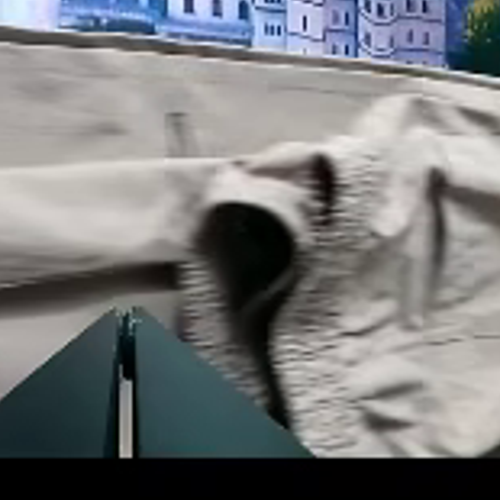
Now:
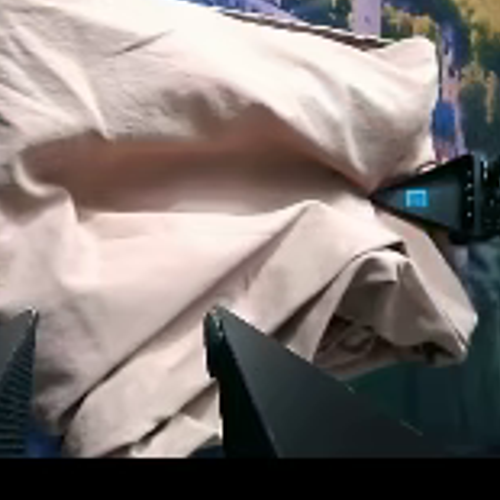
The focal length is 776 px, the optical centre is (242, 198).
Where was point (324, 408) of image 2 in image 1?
on the gripper
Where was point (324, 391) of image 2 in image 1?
on the gripper
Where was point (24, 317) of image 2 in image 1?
on the gripper
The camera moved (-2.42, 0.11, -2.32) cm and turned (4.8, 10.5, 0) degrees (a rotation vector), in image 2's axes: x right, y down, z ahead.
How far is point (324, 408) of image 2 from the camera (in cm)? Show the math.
Match in image 1: it moves with the camera, so can't triangulate
Estimated depth ≈ 11.5 cm
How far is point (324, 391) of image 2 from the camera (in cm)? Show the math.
Match in image 1: it moves with the camera, so can't triangulate
Estimated depth ≈ 12.1 cm
